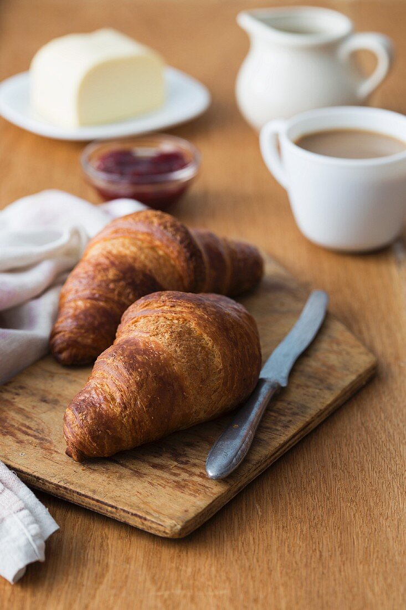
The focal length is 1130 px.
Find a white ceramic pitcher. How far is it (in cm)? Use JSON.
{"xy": [304, 62], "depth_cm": 88.2}
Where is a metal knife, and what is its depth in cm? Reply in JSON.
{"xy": [266, 389], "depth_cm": 62.7}
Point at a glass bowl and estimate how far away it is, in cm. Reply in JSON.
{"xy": [141, 169], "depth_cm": 83.7}
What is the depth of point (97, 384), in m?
0.595
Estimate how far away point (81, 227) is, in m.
0.759
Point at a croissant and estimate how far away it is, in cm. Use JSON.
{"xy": [141, 274], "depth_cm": 67.5}
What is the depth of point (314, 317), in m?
0.691
